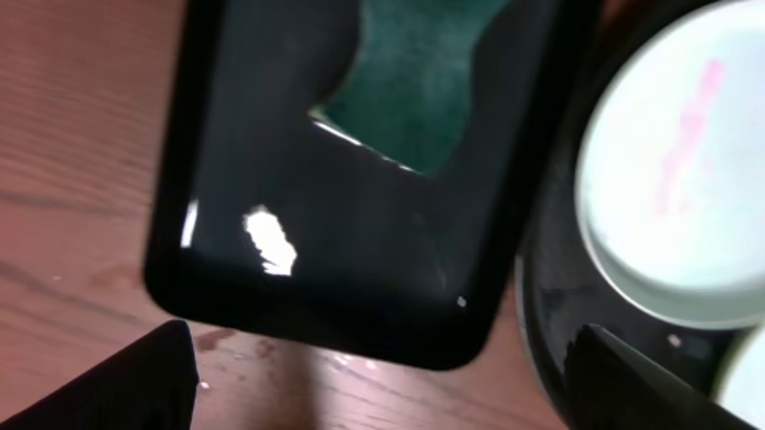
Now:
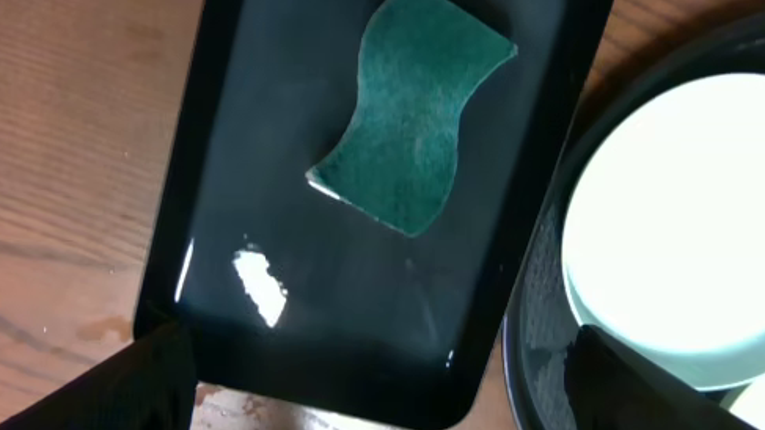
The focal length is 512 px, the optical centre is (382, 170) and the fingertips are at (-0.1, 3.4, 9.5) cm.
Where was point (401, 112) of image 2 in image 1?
[410, 46]
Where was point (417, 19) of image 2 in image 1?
out of view
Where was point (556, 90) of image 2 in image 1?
[572, 18]
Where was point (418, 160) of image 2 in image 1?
[428, 96]
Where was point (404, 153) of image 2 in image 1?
[413, 89]
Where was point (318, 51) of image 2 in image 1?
out of view
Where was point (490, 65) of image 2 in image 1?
out of view
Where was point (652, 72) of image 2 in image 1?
out of view
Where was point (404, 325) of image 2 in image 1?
[414, 268]
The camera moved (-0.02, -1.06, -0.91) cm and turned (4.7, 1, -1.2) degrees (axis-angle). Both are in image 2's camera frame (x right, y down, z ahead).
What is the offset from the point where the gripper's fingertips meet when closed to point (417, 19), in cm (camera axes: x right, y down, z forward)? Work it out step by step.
Match in image 1: out of view, so can't triangulate
Depth ≈ 25.3 cm
Right of the camera = (x − centre x) × depth ÷ focal length = (417 − 382) × 25.3 ÷ 512 = 1.7 cm
Down from the camera = (y − centre y) × depth ÷ focal length = (19 − 170) × 25.3 ÷ 512 = -7.5 cm
From the fingertips = (right, down, depth) − fingertips = (1.7, -7.5, 25.3) − (-0.1, 3.4, 9.5) = (1.8, -10.9, 15.8) cm
Between the fingers? no
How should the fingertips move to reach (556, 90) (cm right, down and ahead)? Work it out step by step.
Match in image 1: (572, 18)
Lens distortion: small
Corrected for the turn = (572, 18) rotated by (-4.7, -1, 1.2) degrees = (561, 67)
Disparity in y = 67 − 90 = -23 px
Pixels from centre = 67 − 170 = -103 px
Depth = (focal length × move down − pixels from centre × move ahead) ÷ disparity = (512 × (-1.06) − (-103) × (-0.91)) ÷ (-23) = (-542.72 − 93.73) ÷ (-23) = -636.45 ÷ (-23) = 27.7 cm
Right of the camera = (x − centre x) × depth ÷ focal length = (556 − 382) × 27.7 ÷ 512 = 9.4 cm
Down from the camera = (y − centre y) × depth ÷ focal length = (90 − 170) × 27.7 ÷ 512 = -4.3 cm
From the fingertips = (right, down, depth) − fingertips = (9.4, -4.3, 27.7) − (-0.1, 3.4, 9.5) = (9.5, -7.7, 18.2) cm
Between the fingers? no
